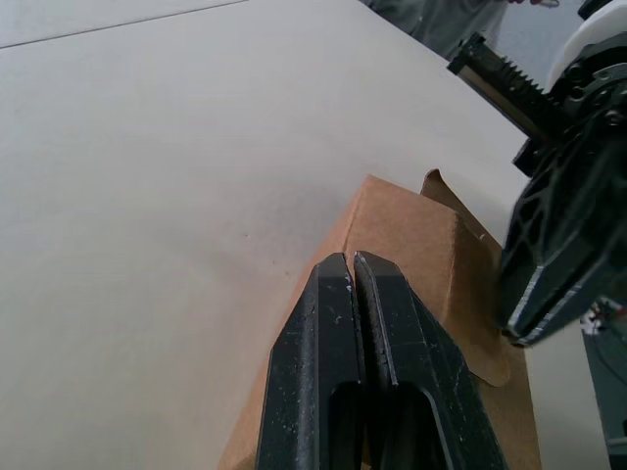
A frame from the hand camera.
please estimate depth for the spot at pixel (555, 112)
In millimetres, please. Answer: ~129 mm
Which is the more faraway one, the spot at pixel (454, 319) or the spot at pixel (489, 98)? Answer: The spot at pixel (489, 98)
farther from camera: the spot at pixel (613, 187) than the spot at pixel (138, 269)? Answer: No
